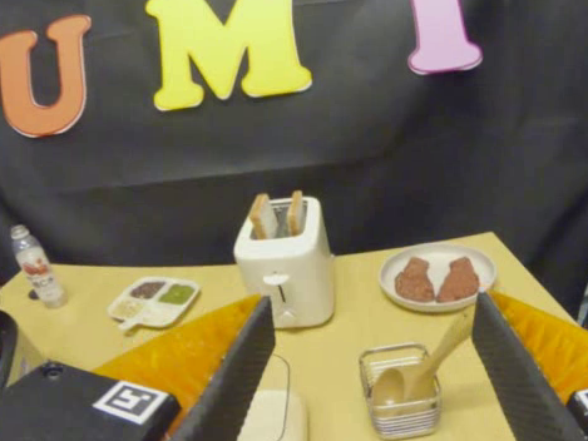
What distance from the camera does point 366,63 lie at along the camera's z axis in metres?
0.772

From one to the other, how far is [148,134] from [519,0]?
3.052 ft

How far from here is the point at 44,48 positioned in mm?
761

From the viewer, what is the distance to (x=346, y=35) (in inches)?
29.86

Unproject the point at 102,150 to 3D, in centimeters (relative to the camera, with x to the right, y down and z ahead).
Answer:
(-45.8, -16.0, 86.2)

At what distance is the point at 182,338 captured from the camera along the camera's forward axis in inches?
4.85

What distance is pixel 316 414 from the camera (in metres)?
0.443

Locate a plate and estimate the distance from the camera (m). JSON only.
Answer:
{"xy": [436, 277], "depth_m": 0.656}

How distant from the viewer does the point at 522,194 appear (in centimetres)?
86.1

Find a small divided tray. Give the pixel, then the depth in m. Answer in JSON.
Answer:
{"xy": [153, 300], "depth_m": 0.727}

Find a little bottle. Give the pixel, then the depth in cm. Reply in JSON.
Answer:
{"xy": [38, 268], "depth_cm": 66.2}

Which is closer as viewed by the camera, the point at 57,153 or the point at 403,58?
the point at 403,58

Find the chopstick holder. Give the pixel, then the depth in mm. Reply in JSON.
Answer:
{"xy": [401, 406], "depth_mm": 357}

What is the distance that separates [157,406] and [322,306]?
0.543 meters

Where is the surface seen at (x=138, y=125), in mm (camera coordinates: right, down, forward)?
(-359, -223, 842)

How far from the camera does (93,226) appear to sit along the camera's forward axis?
3.051 ft

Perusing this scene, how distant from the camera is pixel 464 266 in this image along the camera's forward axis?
2.128ft

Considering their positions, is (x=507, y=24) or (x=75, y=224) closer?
(x=507, y=24)

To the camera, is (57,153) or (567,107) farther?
(57,153)

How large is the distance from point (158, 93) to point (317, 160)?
15.59 inches

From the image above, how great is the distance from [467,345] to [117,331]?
0.570 metres

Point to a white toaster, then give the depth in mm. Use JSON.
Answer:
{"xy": [286, 262], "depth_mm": 563}
